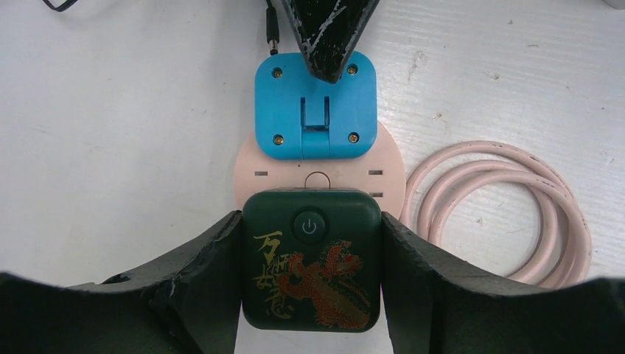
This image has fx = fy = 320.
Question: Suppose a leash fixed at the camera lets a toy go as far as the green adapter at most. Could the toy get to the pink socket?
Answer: no

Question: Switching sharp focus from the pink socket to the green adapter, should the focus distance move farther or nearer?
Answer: nearer

